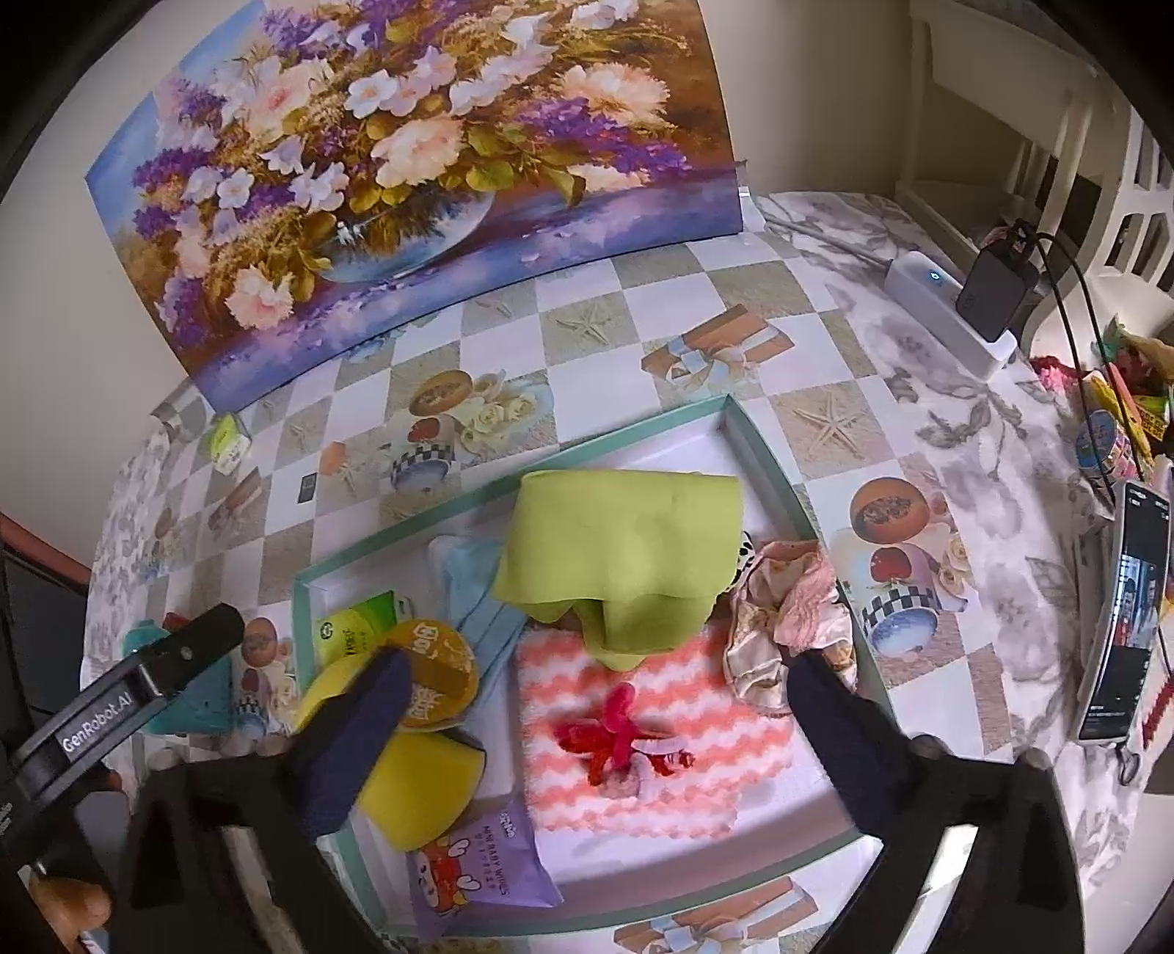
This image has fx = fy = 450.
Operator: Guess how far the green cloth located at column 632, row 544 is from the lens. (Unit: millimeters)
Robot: 165 millimeters.
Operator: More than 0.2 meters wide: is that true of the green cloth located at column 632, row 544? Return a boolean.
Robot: False
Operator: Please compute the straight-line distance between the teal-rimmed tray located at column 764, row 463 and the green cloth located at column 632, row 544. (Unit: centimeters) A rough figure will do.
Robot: 10 centimeters.
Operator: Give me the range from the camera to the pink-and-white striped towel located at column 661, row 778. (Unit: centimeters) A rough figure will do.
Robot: 17 centimeters.
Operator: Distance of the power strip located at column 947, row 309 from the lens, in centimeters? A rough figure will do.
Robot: 23 centimeters.
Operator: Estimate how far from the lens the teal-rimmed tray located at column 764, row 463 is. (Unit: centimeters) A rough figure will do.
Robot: 22 centimeters.
